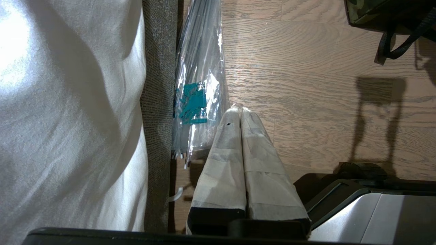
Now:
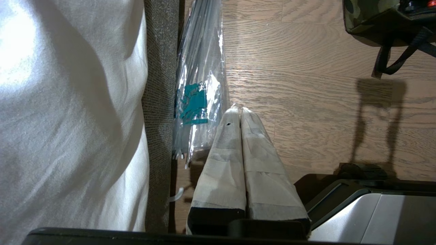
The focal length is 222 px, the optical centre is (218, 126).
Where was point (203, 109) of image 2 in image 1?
[202, 109]
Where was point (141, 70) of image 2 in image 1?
[140, 70]
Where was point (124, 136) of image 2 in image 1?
[122, 137]
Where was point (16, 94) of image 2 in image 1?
[9, 96]
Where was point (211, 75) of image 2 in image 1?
[210, 75]
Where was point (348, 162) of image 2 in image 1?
[348, 161]
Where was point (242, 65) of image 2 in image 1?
[242, 64]
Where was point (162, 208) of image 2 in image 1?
[161, 208]
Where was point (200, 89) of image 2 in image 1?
[199, 88]
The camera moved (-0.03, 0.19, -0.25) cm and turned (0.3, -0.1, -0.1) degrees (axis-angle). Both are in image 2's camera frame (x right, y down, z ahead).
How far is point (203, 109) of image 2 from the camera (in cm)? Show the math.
Same point in image 1: (202, 109)
Lens distortion: small
Without the rotation = (202, 109) rotated by (-0.3, 0.1, 0.1) degrees = (202, 110)
Parallax in x = 202 - 203 = -1 px, too small to triangulate
Estimated depth ≈ 50.8 cm
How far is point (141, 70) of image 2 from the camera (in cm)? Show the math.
Same point in image 1: (140, 70)
Lens distortion: small
Without the rotation = (140, 70) rotated by (-0.3, 0.1, 0.1) degrees = (141, 71)
Parallax in y = 71 - 70 = 1 px, too small to triangulate
Estimated depth ≈ 25.8 cm
